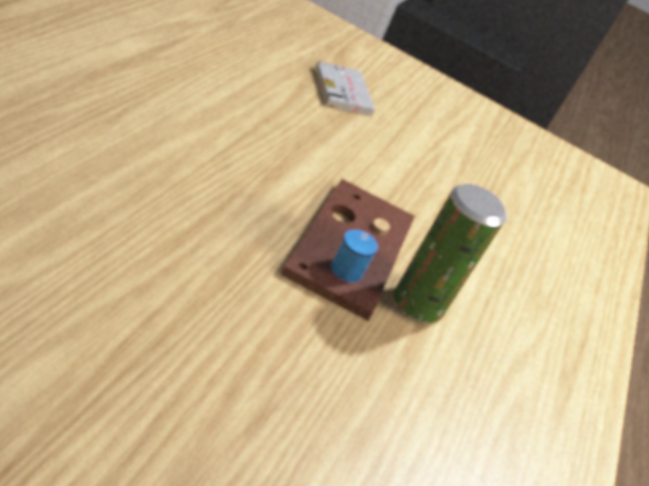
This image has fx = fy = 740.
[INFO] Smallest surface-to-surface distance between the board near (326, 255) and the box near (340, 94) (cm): 16.5 centimetres
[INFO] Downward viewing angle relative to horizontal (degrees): 38°
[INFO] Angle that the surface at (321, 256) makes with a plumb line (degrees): 90°
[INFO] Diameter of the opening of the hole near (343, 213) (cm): 2.8 centimetres
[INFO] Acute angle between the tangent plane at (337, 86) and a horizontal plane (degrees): 0°
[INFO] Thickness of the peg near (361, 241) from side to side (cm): 3.2 centimetres
